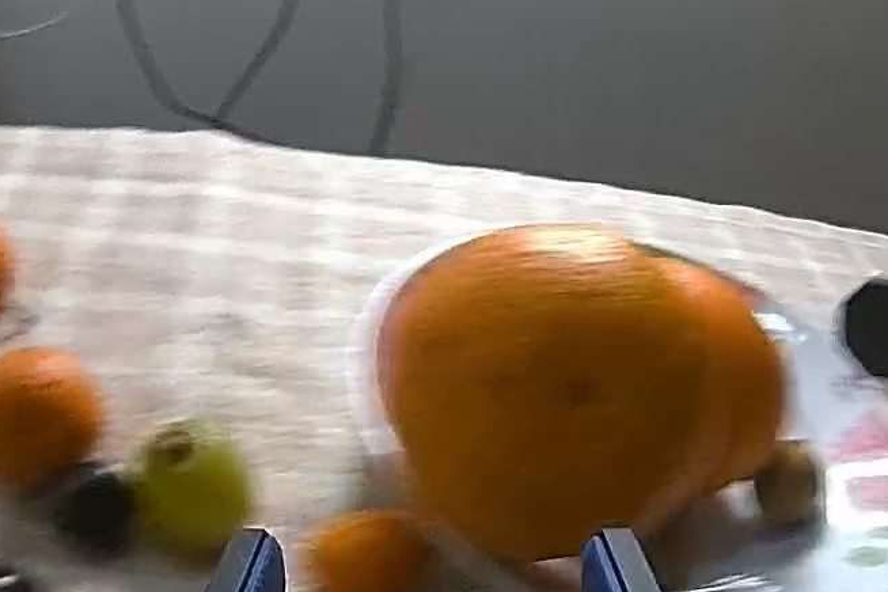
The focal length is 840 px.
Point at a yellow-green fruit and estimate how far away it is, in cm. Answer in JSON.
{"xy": [189, 477], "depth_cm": 19.7}
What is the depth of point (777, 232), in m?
0.43
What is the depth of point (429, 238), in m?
0.35
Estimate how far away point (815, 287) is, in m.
0.39
